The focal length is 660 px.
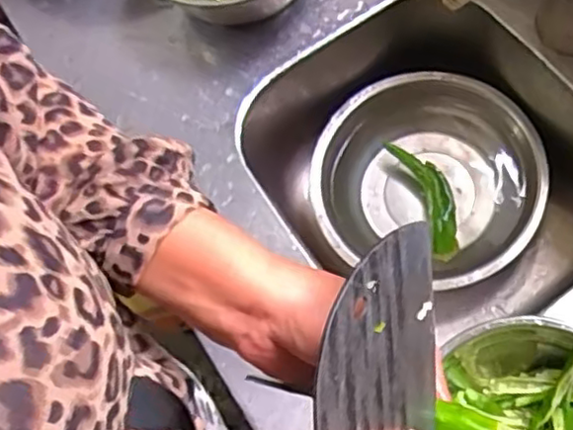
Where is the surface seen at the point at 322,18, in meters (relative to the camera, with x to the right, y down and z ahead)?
(0.041, -0.213, 0.718)

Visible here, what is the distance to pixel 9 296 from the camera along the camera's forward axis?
23.1 centimetres

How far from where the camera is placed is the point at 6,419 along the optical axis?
8.81 inches

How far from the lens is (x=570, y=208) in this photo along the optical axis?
74.3cm

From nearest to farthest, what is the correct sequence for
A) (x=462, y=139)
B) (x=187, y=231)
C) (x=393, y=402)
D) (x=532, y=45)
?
(x=393, y=402)
(x=187, y=231)
(x=532, y=45)
(x=462, y=139)

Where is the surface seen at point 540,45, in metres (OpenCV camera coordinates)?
(0.270, -0.181, 0.665)

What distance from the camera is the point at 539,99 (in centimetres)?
71.3

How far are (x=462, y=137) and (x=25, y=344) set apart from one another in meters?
0.638

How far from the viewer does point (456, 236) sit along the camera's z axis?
2.437 feet

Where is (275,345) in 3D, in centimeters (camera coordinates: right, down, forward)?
(-0.4, 7.2, 37.8)

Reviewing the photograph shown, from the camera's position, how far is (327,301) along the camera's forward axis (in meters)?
0.371

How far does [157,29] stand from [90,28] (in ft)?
0.253

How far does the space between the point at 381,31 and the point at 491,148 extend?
7.47 inches

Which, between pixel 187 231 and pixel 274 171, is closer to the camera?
pixel 187 231

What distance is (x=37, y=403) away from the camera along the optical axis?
23.2cm

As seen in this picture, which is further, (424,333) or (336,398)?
(424,333)

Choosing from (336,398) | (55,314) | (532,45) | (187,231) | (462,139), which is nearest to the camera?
(55,314)

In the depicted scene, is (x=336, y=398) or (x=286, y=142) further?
(x=286, y=142)

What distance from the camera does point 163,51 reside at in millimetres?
761

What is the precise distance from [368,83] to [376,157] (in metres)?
0.092

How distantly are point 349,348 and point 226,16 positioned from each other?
48.4 centimetres

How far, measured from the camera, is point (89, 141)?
1.324 ft

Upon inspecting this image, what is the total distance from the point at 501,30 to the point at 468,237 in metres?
0.235
